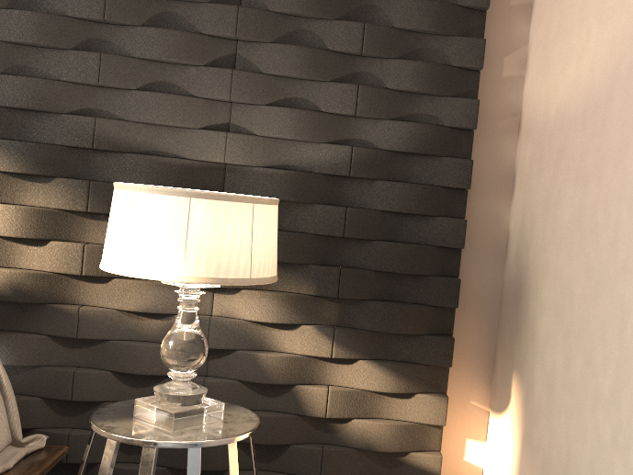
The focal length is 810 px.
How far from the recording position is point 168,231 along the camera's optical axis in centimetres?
206

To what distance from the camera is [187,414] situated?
2.22 metres

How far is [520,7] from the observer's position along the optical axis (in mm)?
2689

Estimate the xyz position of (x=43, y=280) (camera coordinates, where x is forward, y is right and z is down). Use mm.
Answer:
(2682, -841, 135)

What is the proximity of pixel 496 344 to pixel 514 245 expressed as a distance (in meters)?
0.37

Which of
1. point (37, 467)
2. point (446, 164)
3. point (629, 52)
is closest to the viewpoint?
point (629, 52)

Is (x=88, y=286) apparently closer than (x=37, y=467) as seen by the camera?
No

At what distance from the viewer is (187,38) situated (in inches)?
103

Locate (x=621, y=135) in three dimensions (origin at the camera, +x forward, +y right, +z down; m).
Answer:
(1.64, 0.64, -0.22)

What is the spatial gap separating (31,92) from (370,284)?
1201 millimetres

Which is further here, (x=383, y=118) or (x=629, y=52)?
(x=383, y=118)

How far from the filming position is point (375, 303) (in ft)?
8.75

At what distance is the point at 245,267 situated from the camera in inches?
83.4

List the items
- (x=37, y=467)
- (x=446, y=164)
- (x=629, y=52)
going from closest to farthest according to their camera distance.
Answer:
(x=629, y=52) → (x=37, y=467) → (x=446, y=164)

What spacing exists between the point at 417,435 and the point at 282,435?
45cm

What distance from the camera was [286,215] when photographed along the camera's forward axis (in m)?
2.68

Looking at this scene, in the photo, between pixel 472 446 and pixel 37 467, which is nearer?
pixel 37 467

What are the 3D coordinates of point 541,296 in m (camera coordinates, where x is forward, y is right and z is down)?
(2.18, 0.62, 0.16)

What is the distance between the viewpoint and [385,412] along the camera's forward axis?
2.71m

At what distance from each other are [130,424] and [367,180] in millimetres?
1041

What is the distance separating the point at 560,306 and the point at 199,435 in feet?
3.25

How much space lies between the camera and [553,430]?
1.94 m

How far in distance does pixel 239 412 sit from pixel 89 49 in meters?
1.23
